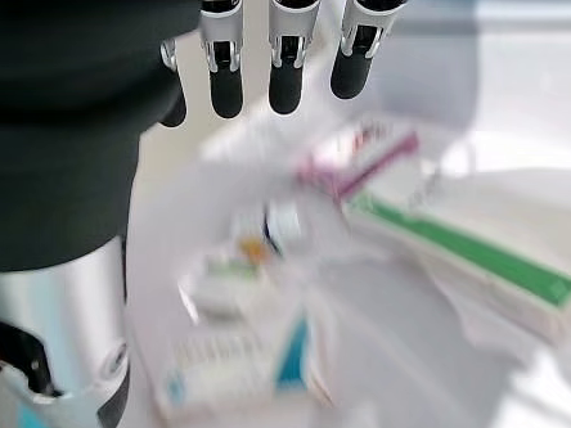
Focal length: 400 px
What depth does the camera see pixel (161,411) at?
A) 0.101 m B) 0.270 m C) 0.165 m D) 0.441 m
B) 0.270 m

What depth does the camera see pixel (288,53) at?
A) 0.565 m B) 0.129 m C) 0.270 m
B) 0.129 m

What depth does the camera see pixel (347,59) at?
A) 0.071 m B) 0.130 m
B) 0.130 m

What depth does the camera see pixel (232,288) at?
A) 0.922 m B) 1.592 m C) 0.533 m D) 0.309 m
D) 0.309 m

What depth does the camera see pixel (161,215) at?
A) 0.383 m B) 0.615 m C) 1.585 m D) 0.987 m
A) 0.383 m

